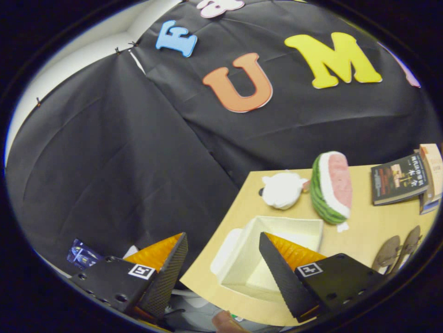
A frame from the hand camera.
At what distance from the camera does the white plush located at (281, 189) appear in metres? Roughly is fine. Format: JSON
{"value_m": 0.50}
From where the camera is, is the spot at (159, 208) the more distant one compared to the watermelon-slice toy located at (333, 187)? Format: JSON
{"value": true}
Does the gap between the lens and the white storage box located at (257, 270) exceed 0.2 m? Format: JSON
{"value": true}
